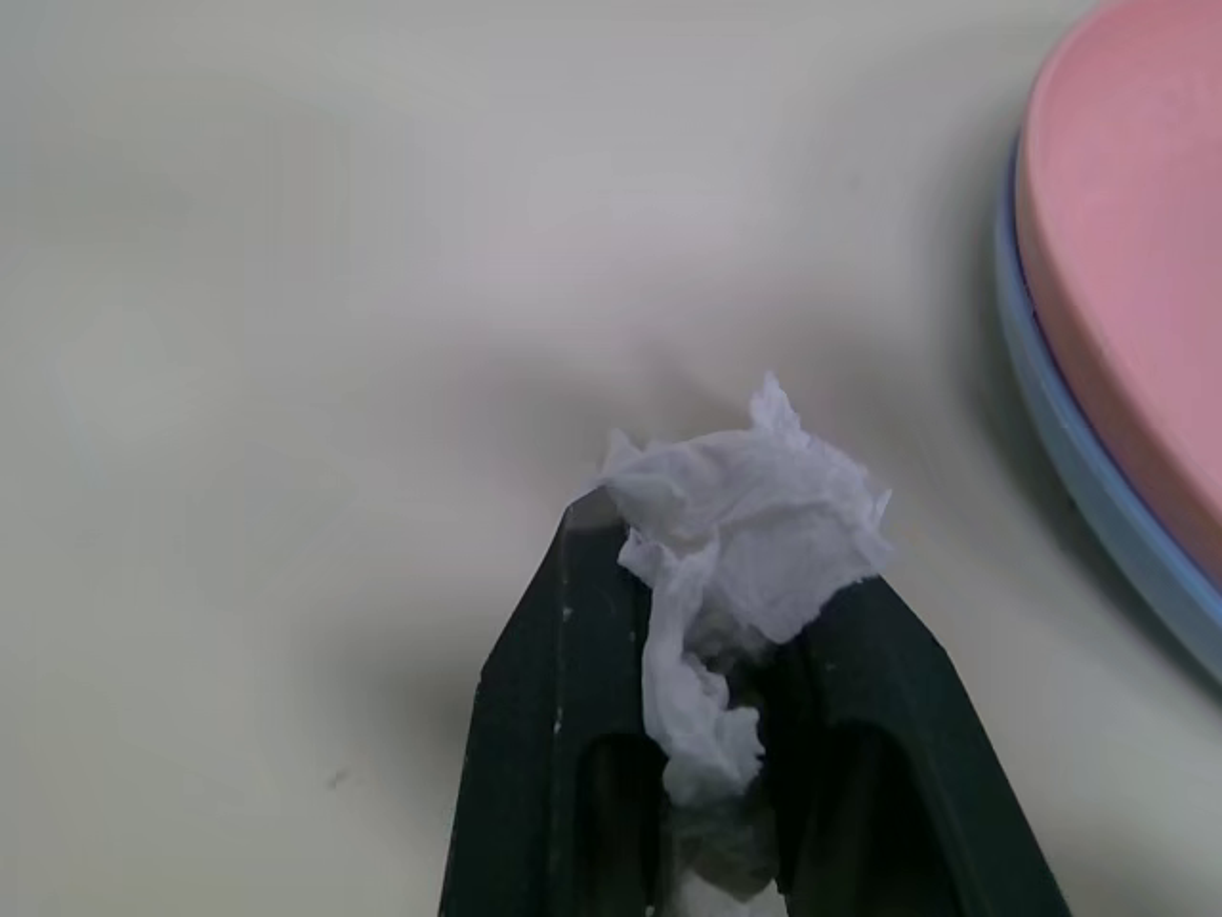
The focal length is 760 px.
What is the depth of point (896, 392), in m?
0.137
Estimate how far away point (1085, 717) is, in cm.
10.4
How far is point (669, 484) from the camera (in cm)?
7.2
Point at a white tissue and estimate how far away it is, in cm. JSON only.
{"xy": [753, 524], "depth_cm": 6.8}
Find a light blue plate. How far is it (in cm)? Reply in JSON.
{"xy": [1173, 583], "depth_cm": 9.9}
